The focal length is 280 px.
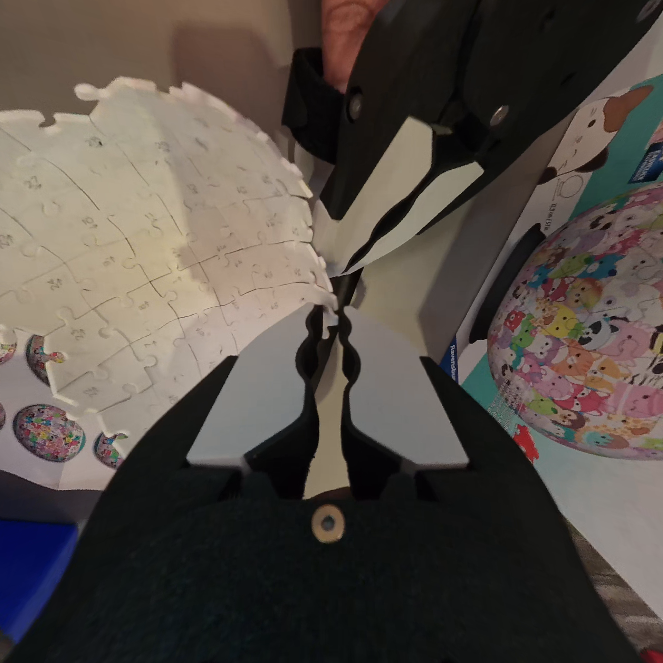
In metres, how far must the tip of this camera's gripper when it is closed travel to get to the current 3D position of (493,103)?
0.097

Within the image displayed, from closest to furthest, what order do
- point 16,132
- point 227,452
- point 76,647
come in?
point 76,647 < point 227,452 < point 16,132

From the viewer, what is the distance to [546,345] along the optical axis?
0.143m

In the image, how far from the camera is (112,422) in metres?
0.129

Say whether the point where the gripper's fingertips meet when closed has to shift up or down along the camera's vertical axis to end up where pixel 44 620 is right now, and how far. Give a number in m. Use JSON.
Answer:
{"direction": "down", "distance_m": 0.054}

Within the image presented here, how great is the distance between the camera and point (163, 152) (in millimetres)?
110

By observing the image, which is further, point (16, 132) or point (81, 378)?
point (81, 378)

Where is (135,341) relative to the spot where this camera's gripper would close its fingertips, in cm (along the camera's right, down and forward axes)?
(-10.2, 1.5, 0.2)

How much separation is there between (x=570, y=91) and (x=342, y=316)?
0.358 ft

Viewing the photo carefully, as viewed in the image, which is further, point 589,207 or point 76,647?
point 589,207

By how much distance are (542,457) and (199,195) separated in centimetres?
20.0

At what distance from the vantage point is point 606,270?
0.127 meters

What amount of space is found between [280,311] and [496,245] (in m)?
0.154

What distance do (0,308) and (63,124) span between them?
0.070 meters

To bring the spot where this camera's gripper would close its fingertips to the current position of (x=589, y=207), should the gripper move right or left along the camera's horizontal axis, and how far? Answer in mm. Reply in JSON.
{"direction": "right", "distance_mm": 133}

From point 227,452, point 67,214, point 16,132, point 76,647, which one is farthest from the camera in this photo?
point 67,214

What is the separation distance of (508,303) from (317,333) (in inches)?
5.04

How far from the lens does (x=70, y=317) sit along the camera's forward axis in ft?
0.407

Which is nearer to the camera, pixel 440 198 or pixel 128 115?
pixel 128 115

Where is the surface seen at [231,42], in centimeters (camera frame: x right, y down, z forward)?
(-4.9, -14.1, 13.5)

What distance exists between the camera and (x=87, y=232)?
0.121m

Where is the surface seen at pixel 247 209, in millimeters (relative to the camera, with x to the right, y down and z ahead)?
(-39, -56, 129)

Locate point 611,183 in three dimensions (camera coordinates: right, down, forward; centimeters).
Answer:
(13.7, -7.2, 13.6)

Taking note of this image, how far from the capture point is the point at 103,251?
12.9 cm

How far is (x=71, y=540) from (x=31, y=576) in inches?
1.22

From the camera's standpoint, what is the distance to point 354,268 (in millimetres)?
150

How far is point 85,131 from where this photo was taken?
95 millimetres
